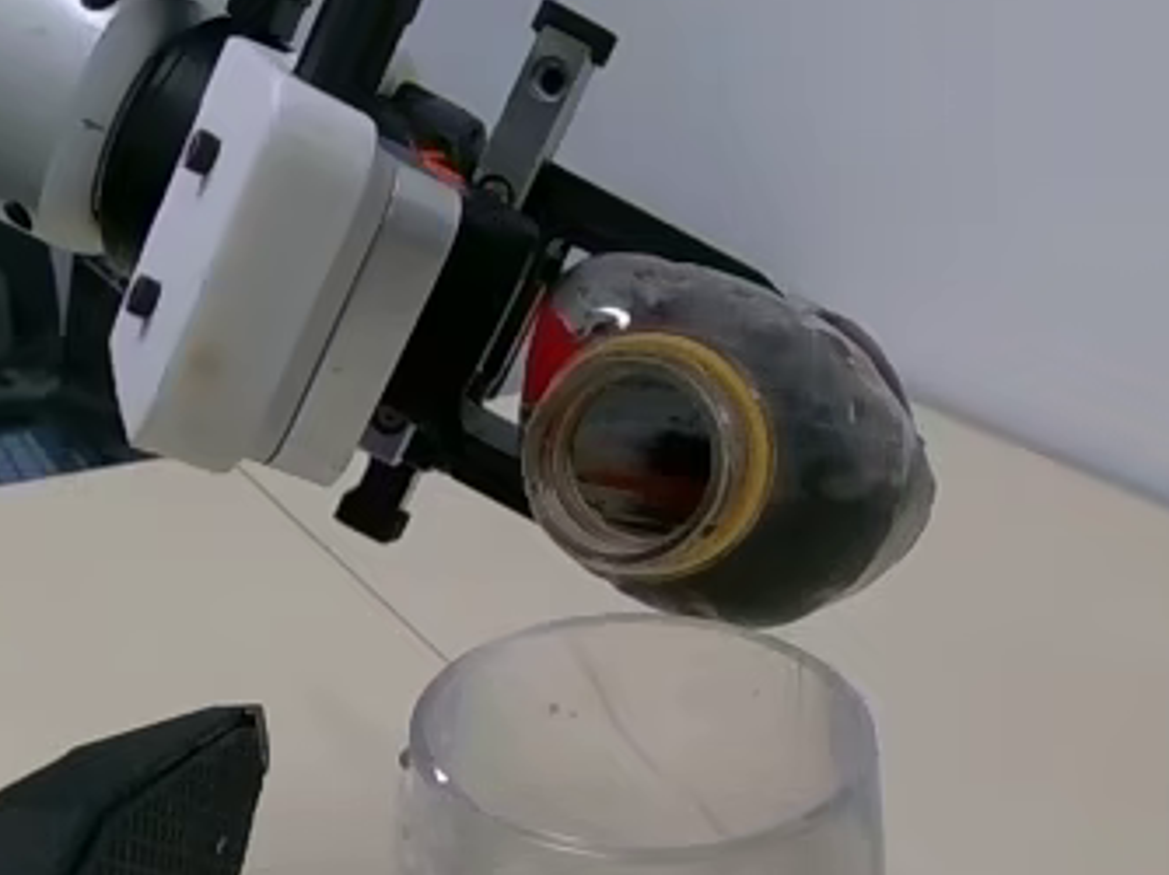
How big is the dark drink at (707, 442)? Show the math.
Actual size ≈ 5.8 cm
Endpoints: (522, 408), (931, 485)
Apparent size = √((931 - 522)² + (485 - 408)²) = 416 px
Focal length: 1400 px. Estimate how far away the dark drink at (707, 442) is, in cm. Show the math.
Depth = focal length × actual size / apparent size = 1400 × 5.8 / 416 = 19.5 cm
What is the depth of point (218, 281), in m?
0.182
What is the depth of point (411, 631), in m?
0.578
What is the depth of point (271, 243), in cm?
18.1
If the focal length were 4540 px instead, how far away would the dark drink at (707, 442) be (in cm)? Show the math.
Depth = focal length × actual size / apparent size = 4540 × 5.8 / 416 = 63.3 cm
